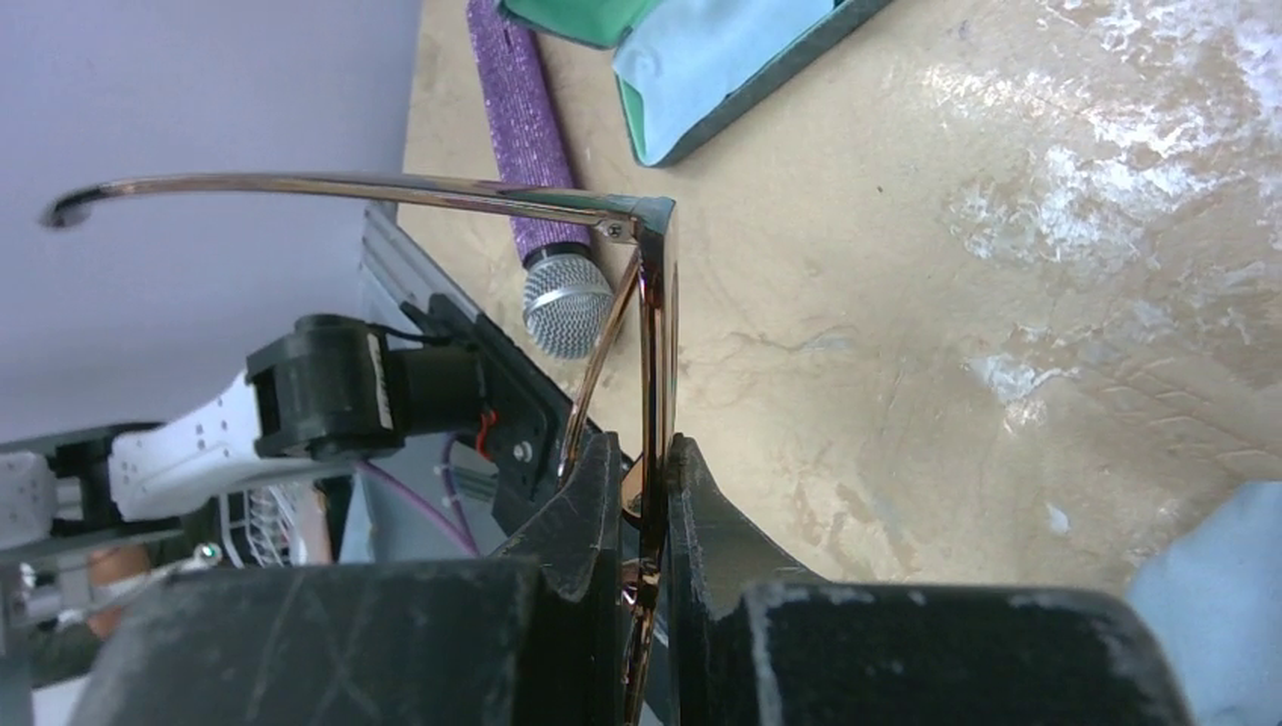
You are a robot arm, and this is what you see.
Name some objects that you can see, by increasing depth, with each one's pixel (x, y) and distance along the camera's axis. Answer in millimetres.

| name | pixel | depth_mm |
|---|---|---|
| light blue cloth | [1213, 601] | 152 |
| light blue cloth | [684, 58] | 296 |
| purple glitter microphone | [567, 300] | 337 |

